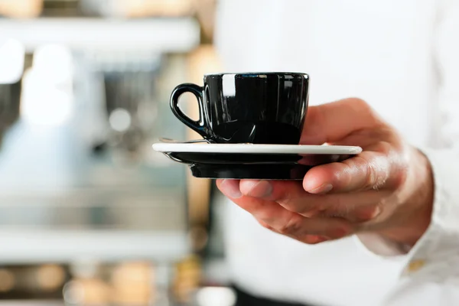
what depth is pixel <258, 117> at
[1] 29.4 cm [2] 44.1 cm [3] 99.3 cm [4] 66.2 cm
[4] 66.2 cm
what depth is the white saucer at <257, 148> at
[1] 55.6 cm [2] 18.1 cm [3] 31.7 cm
[1] 55.6 cm
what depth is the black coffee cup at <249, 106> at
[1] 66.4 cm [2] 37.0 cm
[1] 66.4 cm
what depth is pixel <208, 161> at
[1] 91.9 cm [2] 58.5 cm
[2] 58.5 cm
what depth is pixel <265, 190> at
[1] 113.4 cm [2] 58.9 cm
[2] 58.9 cm
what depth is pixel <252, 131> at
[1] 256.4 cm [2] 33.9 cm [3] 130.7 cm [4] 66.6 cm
[4] 66.6 cm
